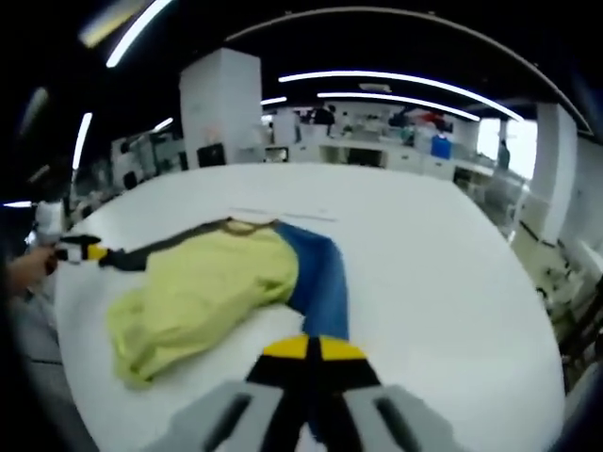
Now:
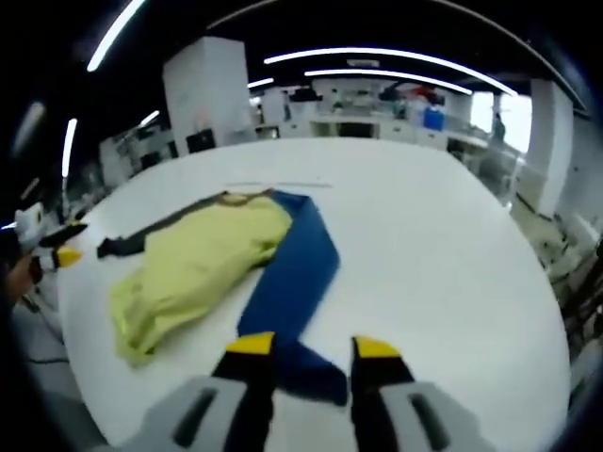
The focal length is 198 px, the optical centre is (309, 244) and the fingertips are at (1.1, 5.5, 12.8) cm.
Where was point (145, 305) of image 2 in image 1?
[146, 333]
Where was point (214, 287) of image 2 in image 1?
[216, 324]
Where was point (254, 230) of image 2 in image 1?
[259, 266]
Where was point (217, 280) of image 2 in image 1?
[219, 317]
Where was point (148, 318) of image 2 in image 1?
[148, 347]
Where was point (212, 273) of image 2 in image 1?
[214, 309]
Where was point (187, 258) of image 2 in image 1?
[189, 288]
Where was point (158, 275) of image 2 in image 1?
[159, 302]
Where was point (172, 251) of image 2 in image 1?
[174, 278]
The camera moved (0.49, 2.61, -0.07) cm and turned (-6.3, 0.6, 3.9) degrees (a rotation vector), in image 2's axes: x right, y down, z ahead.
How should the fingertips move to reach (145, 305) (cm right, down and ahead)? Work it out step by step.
Same point in image 1: (146, 333)
Lens distortion: too large to triangulate
Depth by eye ≈ 13.8 cm
Right of the camera ≈ -16.1 cm
Down from the camera ≈ 6.0 cm
Offset = (right, down, depth) - fingertips = (-16.1, 6.0, 13.8) - (1.1, 5.5, 12.8) = (-17.2, 0.5, 1.0) cm
Between the fingers? no
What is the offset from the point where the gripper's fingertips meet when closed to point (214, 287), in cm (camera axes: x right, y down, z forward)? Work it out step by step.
Same point in image 1: (216, 324)
Lens distortion: too large to triangulate
Depth by eye ≈ 18.1 cm
Right of the camera ≈ -9.6 cm
Down from the camera ≈ 4.4 cm
Offset = (right, down, depth) - fingertips = (-9.6, 4.4, 18.1) - (1.1, 5.5, 12.8) = (-10.7, -1.1, 5.3) cm
Between the fingers? no
